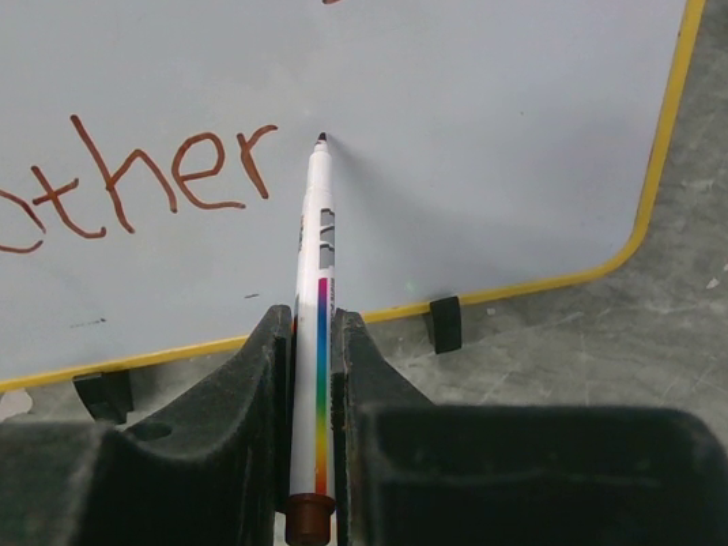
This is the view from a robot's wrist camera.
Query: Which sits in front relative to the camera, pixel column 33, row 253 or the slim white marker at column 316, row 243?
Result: the slim white marker at column 316, row 243
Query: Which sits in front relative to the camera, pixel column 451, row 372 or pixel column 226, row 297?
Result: pixel column 226, row 297
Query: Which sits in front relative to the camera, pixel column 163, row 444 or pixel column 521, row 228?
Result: pixel column 163, row 444
